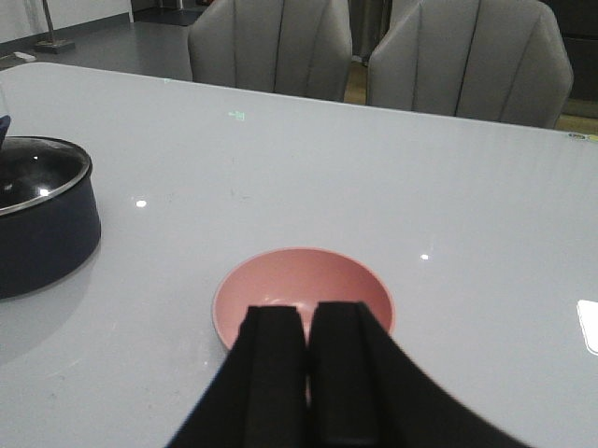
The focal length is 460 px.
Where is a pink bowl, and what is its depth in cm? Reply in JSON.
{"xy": [300, 277], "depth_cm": 40.5}
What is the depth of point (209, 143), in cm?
72.0
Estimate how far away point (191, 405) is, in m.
0.336
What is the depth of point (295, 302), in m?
0.402
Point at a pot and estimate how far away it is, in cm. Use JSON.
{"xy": [50, 231], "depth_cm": 40.8}
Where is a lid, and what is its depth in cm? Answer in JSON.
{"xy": [40, 167], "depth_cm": 43.4}
